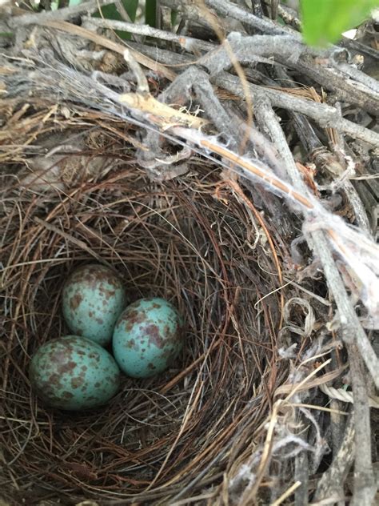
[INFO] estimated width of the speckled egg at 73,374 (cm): 2
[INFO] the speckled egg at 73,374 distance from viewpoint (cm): 21
